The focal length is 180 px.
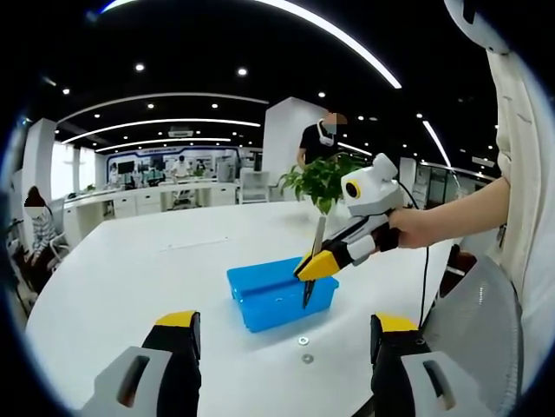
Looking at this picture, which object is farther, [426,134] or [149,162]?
[149,162]

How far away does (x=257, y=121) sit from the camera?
4.57 m

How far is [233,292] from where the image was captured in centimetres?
26.5

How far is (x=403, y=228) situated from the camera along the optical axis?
0.695ft

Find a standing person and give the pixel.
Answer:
(325,140)

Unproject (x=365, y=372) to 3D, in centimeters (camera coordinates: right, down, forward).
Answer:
(10.3, 19.4, 16.9)

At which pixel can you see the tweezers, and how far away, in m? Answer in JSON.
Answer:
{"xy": [318, 236], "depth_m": 0.226}

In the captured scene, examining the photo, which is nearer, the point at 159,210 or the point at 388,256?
the point at 388,256

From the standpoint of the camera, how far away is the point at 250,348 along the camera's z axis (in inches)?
8.29

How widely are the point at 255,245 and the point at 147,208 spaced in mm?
2393

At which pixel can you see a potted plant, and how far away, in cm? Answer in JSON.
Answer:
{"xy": [321, 178], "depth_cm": 72.7}

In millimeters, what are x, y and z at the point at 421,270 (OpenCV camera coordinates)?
(401, 133, 429)

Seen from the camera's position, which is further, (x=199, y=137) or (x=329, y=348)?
(x=199, y=137)

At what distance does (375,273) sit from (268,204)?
2.998 ft

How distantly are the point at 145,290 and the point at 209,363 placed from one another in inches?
9.01

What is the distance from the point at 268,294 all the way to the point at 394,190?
28.2cm

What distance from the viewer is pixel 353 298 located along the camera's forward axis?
1.095 ft

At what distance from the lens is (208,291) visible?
32.5cm

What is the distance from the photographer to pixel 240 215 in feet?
3.03

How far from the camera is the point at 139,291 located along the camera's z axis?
0.893 ft
